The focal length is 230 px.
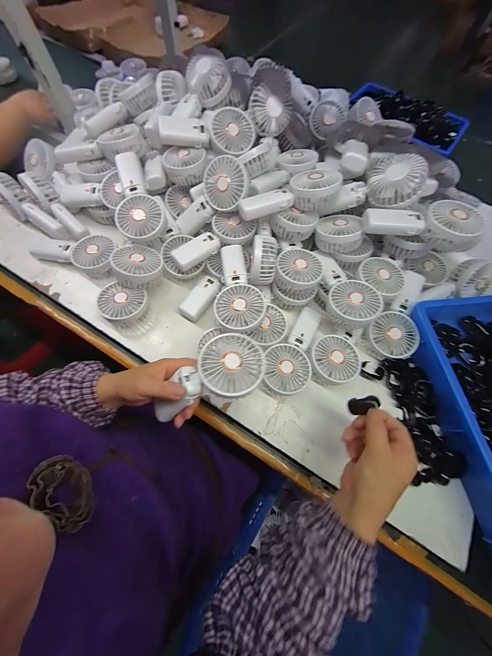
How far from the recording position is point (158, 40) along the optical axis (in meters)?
1.058

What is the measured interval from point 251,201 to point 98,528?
19.21 inches

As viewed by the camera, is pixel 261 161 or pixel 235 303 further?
pixel 261 161

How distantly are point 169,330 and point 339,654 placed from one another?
1049 mm

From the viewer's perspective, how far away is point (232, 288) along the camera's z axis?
0.407 m

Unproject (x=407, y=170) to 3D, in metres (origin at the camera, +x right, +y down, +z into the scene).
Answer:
(0.262, -0.255, 0.377)

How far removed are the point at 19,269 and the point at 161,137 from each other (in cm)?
40.3

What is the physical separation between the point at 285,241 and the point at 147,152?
36.8cm

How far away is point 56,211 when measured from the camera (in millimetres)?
489

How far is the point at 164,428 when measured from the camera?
469 millimetres

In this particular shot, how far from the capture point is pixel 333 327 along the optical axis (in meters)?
0.460

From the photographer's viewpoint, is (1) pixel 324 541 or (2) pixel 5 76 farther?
(2) pixel 5 76

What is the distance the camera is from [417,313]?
42.9 cm

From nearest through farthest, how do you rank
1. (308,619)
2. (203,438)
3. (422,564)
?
1. (308,619)
2. (422,564)
3. (203,438)

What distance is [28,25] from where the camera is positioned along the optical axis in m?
0.465

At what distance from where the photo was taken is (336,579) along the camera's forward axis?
0.229m

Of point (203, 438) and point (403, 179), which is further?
point (203, 438)

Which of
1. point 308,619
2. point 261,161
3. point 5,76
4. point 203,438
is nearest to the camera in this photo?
point 308,619

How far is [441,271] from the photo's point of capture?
0.496 m

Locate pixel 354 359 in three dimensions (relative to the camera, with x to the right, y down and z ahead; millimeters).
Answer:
(192, 56, 410)

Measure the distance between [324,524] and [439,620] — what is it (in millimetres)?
1305

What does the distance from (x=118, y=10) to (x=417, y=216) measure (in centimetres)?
192.8

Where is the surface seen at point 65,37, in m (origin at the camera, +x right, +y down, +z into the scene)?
(-0.741, -1.193, 0.955)
